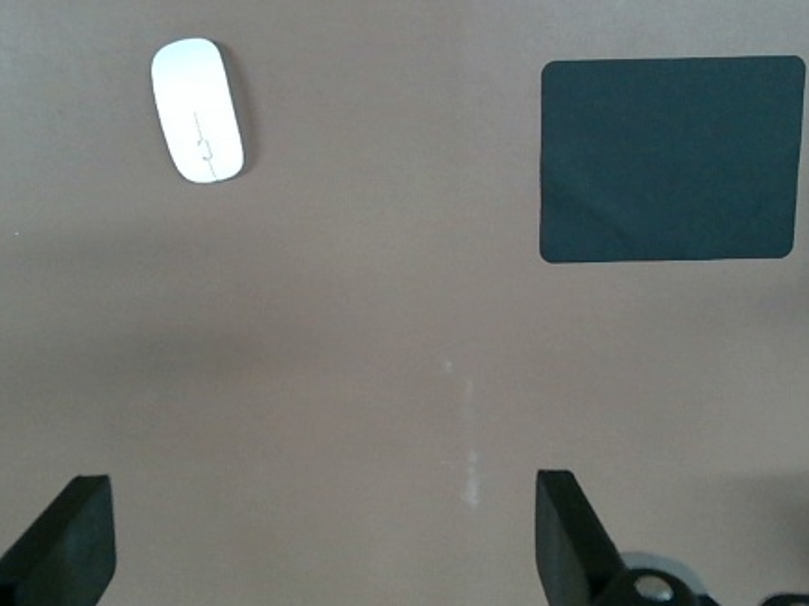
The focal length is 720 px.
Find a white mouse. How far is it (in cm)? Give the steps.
Position in the image: (193, 96)
Edge pixels: (180, 42), (212, 182)
Size in pixels = sqrt((212 - 180)^2 + (182 - 42)^2) = 144 px
True size ≈ 11.3 cm
Distance from the camera = focal length * true size / size in pixels = 720 * 11.3 / 144 = 56.5 cm
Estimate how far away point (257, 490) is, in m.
0.632
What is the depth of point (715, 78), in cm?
55.7
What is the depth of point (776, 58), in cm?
55.4
